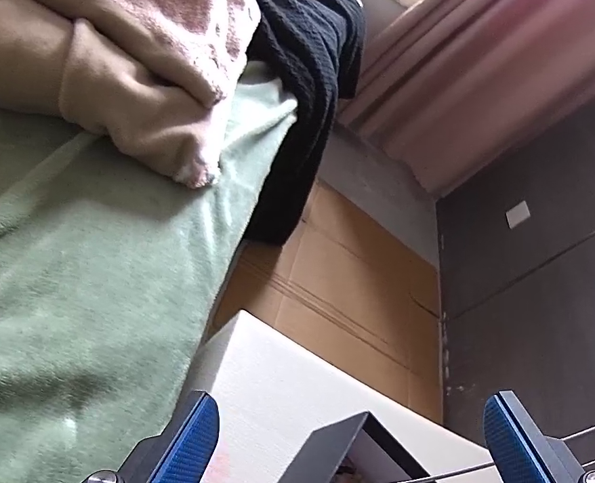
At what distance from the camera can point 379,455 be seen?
24.5cm

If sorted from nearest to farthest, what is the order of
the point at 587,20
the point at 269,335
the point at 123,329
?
the point at 123,329 < the point at 269,335 < the point at 587,20

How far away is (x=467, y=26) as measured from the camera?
3.883 ft

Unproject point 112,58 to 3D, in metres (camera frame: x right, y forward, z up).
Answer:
(-0.133, 0.255, 0.131)

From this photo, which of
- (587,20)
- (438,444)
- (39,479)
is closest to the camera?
(39,479)

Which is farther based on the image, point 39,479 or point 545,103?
point 545,103

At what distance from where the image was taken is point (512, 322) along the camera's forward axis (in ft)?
3.328

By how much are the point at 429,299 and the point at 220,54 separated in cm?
113.5

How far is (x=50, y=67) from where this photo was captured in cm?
23.0

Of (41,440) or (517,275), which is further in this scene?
(517,275)

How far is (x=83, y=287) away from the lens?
0.230 meters

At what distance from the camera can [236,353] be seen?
273 millimetres

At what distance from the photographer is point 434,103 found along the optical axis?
1.410 m

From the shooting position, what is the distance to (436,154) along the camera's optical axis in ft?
5.068

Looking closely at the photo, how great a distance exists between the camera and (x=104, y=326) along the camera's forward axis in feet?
0.736

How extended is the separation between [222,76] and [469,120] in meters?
1.307

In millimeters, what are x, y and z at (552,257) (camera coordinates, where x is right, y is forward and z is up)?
(712, 1015, -32)

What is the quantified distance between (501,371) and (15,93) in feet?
3.639

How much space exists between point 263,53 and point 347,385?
0.417 metres

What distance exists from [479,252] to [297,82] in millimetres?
1028

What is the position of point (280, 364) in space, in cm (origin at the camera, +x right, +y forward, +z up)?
(-1.3, 28.9, -8.8)

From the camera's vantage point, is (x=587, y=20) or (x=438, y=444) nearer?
(x=438, y=444)

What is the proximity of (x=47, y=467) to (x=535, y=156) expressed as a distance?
1596 millimetres
